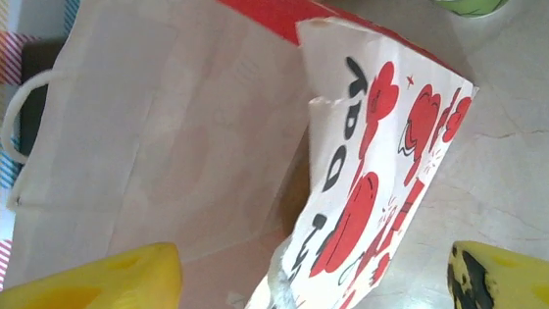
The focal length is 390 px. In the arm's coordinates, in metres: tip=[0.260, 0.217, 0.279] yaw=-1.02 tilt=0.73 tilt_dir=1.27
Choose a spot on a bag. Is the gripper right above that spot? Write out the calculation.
Bag: at (149, 56)
Going straight down, the gripper lands at: (472, 175)
Error right in the picture: about -0.116 m
Error up in the picture: about 0.073 m
Picture right, in the arm's axes = (cos(yaw), sin(yaw)) = (cos(-1.02), sin(-1.02)) = (0.523, -0.852)
Picture up, in the arm's axes = (-sin(yaw), cos(yaw)) = (0.852, 0.523)
Move = error right * picture right + error up * picture up = -0.116 * (0.523, -0.852) + 0.073 * (0.852, 0.523) = (0.002, 0.137) m
New position = tip + move = (0.260, 0.217) + (0.002, 0.137) = (0.262, 0.354) m
Distance to move = sqrt(0.002^2 + 0.137^2) = 0.137 m
Lined up (within 0.02 m)? 0.137 >= 0.02, so no
